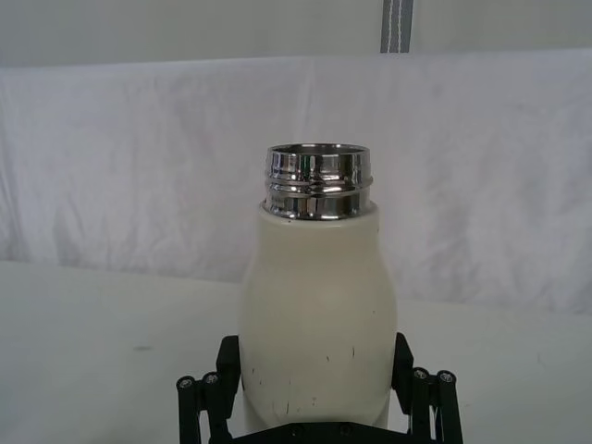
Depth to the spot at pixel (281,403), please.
From where the picture was taken, the spot at pixel (281,403) is about 0.141 meters away.

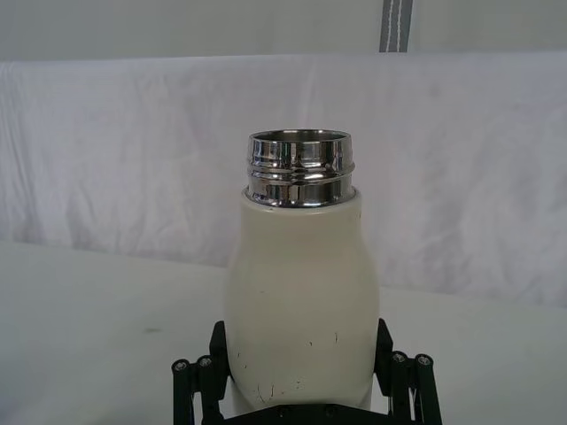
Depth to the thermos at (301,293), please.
From where the picture was taken, the thermos at (301,293) is about 0.128 meters away.

